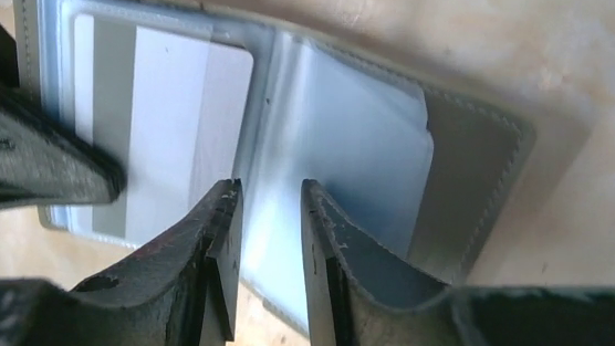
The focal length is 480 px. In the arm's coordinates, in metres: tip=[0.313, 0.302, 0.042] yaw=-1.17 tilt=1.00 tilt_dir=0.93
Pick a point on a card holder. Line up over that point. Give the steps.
Card holder: pixel (214, 93)
Spot straight below the gripper: (285, 185)
Gap right in the picture ≈ -0.014 m
Gap up in the picture ≈ 0.030 m
Picture right, in the arm's axes = (cos(yaw), sin(yaw)) = (cos(-1.17), sin(-1.17)) = (0.390, -0.921)
Picture up, in the arm's axes = (-sin(yaw), cos(yaw)) = (0.921, 0.390)
Move = gap right × picture right + gap up × picture up = -0.014 × (0.390, -0.921) + 0.030 × (0.921, 0.390) = (0.022, 0.025) m
Goal = tip + move = (0.313, 0.302) + (0.022, 0.025) = (0.335, 0.327) m
Distance to move = √(0.022² + 0.025²) = 0.033 m
Already lined up (within 0.02 m)? 0.033 ≥ 0.02, so no
